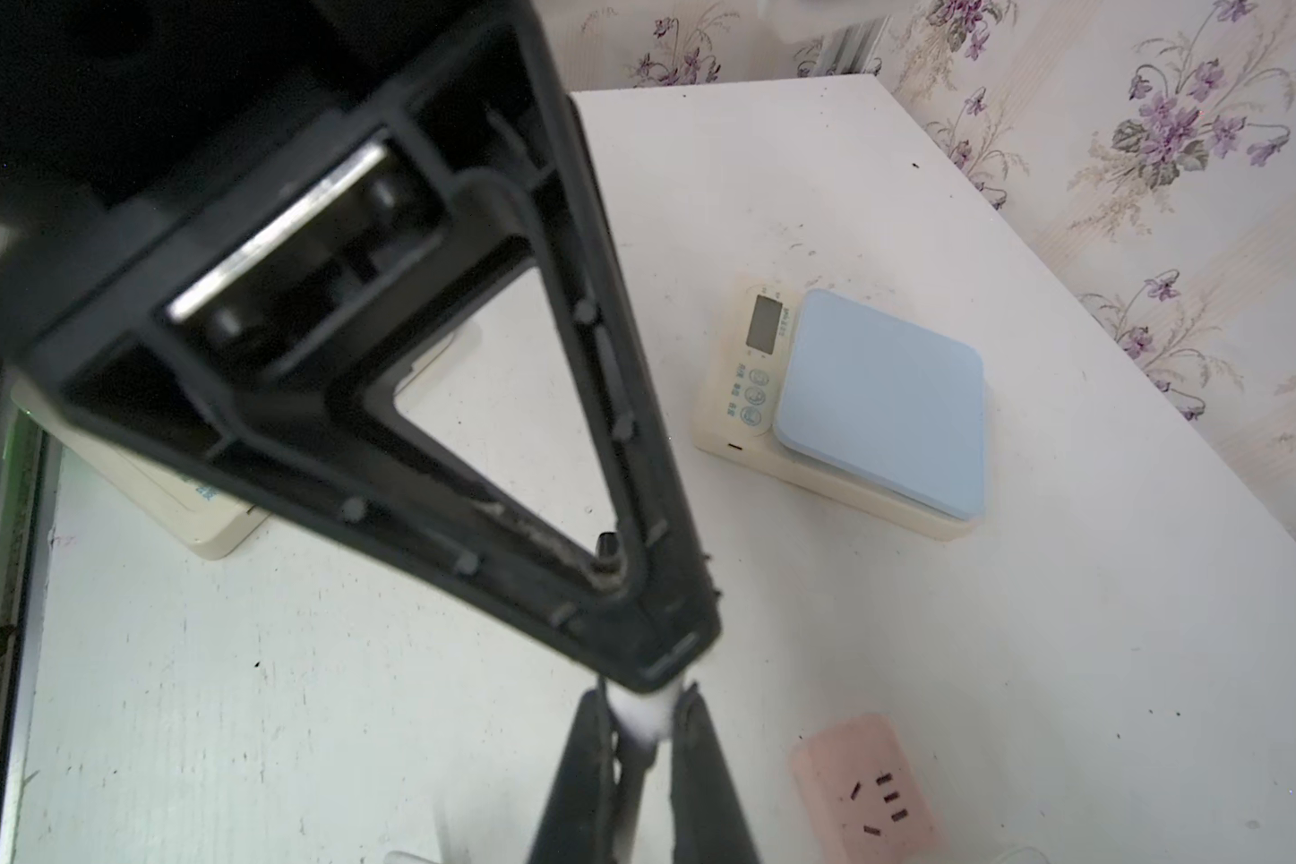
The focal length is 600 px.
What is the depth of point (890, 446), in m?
0.35
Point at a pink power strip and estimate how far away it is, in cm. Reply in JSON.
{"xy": [859, 787], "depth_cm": 25.5}
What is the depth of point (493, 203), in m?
0.07
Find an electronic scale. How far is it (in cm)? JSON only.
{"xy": [841, 399], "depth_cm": 36.2}
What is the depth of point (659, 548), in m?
0.08
